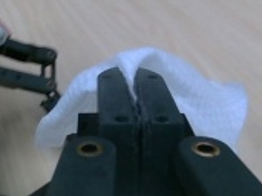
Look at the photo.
<question>Is it the case that the surface at (17, 135) is closer to the camera than the surface at (202, 19)? (Y/N)</question>
<answer>Y.</answer>
<question>Calculate the distance from the surface at (23, 173) to the surface at (17, 135). (Unit: cm) Round it. Number only.</question>
<answer>4</answer>
<question>camera to the surface at (13, 80) distance pls
(Unit: cm) Round it. Number only.</question>
<answer>23</answer>
<question>Give me the direct distance from the surface at (202, 19) to the surface at (241, 153). (Unit: cm) Round it. Number only.</question>
<answer>15</answer>
<question>Kindly provide the distance between the surface at (17, 169) and the surface at (250, 40). (Unit: cm) Round it. Number only.</question>
<answer>23</answer>
<question>Range to the surface at (17, 169) (cm)? Round it. Number only.</question>
<answer>25</answer>
<question>Find the distance between the surface at (23, 173) and the camera. (Unit: cm) Round it. Number only.</question>
<answer>25</answer>
<question>From where this photo was taken, how far away is the surface at (250, 40) (cm)? Round it. Number only.</question>
<answer>31</answer>
